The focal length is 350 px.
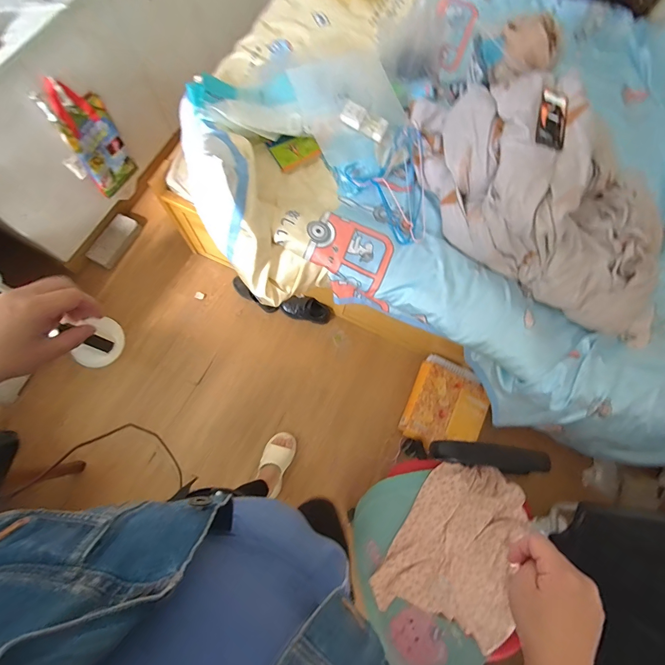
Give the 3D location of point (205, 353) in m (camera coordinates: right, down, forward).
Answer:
(-0.539, 0.090, 1.478)

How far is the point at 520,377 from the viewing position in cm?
102.0

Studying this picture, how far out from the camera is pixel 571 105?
2.994ft

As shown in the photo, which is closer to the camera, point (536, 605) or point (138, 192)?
point (536, 605)

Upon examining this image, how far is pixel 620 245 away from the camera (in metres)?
0.955

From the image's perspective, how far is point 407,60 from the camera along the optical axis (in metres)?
1.074

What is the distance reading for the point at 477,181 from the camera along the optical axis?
97.9 cm

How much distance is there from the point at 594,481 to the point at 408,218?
130.1 cm

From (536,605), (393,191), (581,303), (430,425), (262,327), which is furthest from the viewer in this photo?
(262,327)

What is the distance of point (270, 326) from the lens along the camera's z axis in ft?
4.879

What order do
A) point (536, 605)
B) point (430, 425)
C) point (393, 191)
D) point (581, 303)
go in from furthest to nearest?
point (430, 425), point (393, 191), point (581, 303), point (536, 605)

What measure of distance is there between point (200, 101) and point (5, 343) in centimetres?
109.4

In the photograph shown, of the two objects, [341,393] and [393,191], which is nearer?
[393,191]

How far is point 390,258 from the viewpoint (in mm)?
1037

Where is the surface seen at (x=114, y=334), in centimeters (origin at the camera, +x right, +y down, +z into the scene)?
(-91.3, 0.9, 146.2)

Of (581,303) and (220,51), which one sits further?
(220,51)

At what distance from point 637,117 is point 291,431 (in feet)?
5.954

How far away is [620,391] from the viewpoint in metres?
1.020

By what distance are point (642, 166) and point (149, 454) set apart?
2135 mm

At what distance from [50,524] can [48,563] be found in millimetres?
36

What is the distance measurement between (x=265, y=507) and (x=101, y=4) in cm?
146.2

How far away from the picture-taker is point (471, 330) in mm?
1030

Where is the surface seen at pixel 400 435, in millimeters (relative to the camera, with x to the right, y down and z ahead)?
(270, 407, 1378)
